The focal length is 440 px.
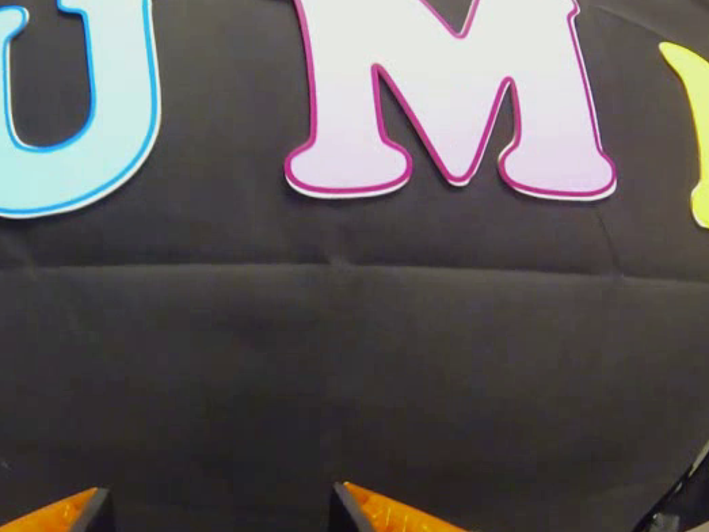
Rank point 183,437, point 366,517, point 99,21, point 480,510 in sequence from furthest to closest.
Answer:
point 480,510 → point 183,437 → point 99,21 → point 366,517

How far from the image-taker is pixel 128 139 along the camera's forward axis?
37.9 cm

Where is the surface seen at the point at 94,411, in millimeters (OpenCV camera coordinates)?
(-294, 193, 422)

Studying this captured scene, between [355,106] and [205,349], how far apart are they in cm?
31.3

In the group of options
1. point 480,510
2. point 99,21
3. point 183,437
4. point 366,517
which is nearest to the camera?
point 366,517

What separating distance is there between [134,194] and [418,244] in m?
0.28

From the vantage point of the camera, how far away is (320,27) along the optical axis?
0.38 metres

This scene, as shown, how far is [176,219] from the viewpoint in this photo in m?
0.40

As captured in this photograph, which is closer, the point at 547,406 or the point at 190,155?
the point at 190,155

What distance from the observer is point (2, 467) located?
423 mm

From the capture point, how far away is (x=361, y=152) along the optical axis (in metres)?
0.41

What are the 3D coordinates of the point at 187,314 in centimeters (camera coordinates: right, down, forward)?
(-16.4, 5.4, 41.5)

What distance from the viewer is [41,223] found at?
14.99 inches

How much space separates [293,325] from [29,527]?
0.35 metres

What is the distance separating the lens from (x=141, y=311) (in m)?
0.41

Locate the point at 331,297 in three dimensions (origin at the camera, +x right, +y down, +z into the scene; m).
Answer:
(-0.022, 0.035, 0.427)

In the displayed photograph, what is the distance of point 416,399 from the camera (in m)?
0.45

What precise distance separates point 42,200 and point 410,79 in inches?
15.72

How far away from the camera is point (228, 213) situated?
40.4 centimetres

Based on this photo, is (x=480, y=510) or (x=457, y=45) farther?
(x=480, y=510)

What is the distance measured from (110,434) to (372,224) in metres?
0.40

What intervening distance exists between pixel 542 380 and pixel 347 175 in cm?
33.0

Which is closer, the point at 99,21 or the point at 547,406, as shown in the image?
the point at 99,21
